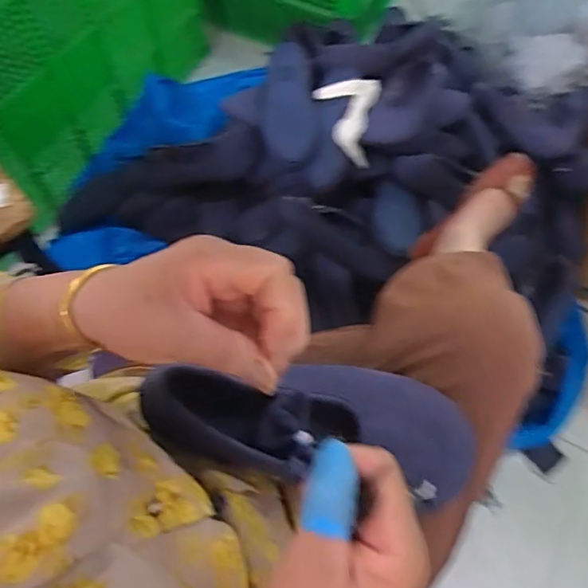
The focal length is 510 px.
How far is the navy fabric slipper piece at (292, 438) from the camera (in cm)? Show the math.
Edges: (141, 382), (474, 455)
Real span ≈ 25.6 cm
Apparent span = √((474 − 141)² + (455 − 382)²) = 341 px
Distance = focal length × real span / apparent span = 510 × 25.6 / 341 = 38.3 cm
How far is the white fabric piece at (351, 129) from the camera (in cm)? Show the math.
Edges: (359, 79), (359, 168)
Real span ≈ 16.5 cm
Apparent span = 168 − 79 = 89 px
Distance = focal length × real span / apparent span = 510 × 16.5 / 89 = 94.6 cm
